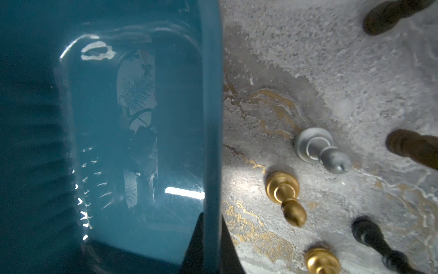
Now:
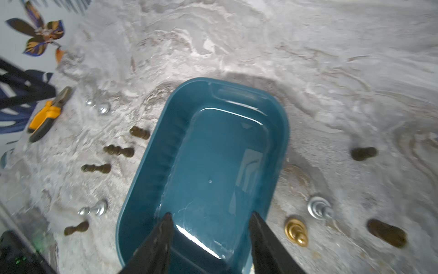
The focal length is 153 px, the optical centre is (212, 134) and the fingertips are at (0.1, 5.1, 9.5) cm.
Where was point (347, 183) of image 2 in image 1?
[356, 86]
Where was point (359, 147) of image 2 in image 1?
[381, 3]
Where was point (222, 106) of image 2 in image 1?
[93, 27]
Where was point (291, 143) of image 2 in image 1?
[250, 46]
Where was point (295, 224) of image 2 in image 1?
[281, 184]
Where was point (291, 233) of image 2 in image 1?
[278, 196]
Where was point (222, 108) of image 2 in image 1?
[97, 31]
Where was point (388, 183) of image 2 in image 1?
[430, 59]
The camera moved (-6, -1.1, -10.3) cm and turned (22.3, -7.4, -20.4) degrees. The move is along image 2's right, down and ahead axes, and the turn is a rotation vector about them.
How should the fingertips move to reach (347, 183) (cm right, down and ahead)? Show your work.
In image 1: (356, 86)
Lens distortion: small
Without the rotation = (356, 86) rotated by (-22.3, 7.4, 20.4) degrees = (401, 209)
Shift in x = 401 - 347 = 54 px
Pixels from centre = 401 - 212 = 189 px
Depth = (focal length * move right - pixels from centre * move ahead) / shift = (153 * (-6) - 189 * (-10.3)) / 54 = (-918 - (-1946.7)) / 54 = 1028.7 / 54 = 19.1 cm
Right of the camera ~ 16.9 cm
Down from the camera ~ 5.8 cm
Offset = (right, down, depth) - fingertips = (16.9, 5.8, 19.1) - (0.1, 5.1, 9.5) = (16.8, 0.7, 9.6) cm
If I closed now, would that point be between the fingertips? no
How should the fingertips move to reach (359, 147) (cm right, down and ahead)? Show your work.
In image 1: (381, 3)
Lens distortion: small
Without the rotation = (381, 3) rotated by (-22.3, 7.4, 20.4) degrees = (424, 134)
Shift in x = 424 - 359 = 65 px
Pixels from centre = 424 - 212 = 212 px
Depth = (focal length * move right - pixels from centre * move ahead) / shift = (153 * (-6) - 212 * (-10.3)) / 65 = (-918 - (-2183.6)) / 65 = 1265.6 / 65 = 19.5 cm
Right of the camera = (x - centre x) * depth / focal length = (359 - 212) * 19.5 / 153 = 18.7 cm
Down from the camera = (y - centre y) * depth / focal length = (147 - 134) * 19.5 / 153 = 1.7 cm
Offset = (right, down, depth) - fingertips = (18.7, 1.7, 19.5) - (0.1, 5.1, 9.5) = (18.6, -3.4, 10.0) cm
If I closed now, would that point be between the fingertips? no
